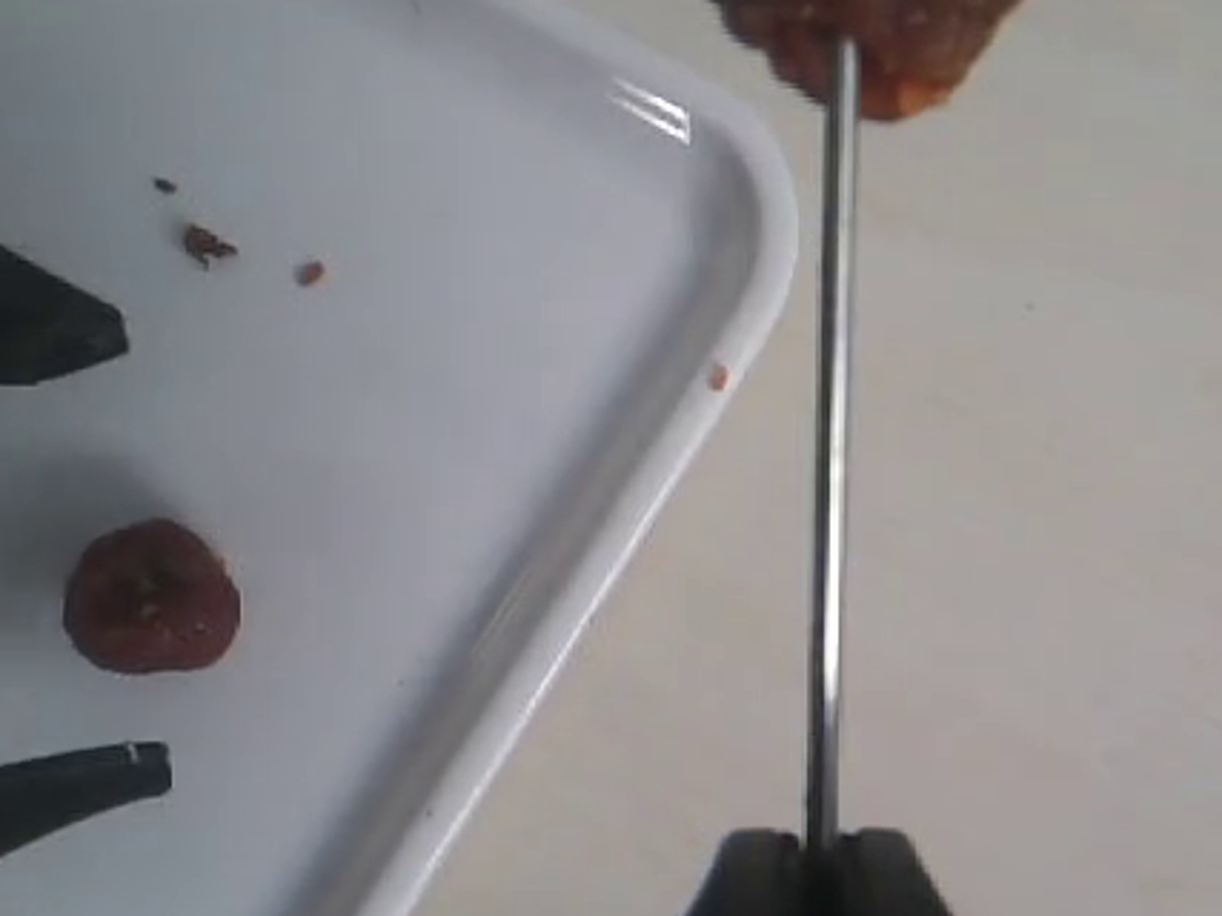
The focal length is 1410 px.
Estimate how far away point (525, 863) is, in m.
0.218
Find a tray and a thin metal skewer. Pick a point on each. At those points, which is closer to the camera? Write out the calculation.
Tray: pixel (430, 442), depth: about 23.0 cm
Thin metal skewer: pixel (845, 110), depth: about 9.9 cm
Depths: 9.9 < 23.0
Closer: thin metal skewer
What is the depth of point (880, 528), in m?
0.222
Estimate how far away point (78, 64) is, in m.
0.251
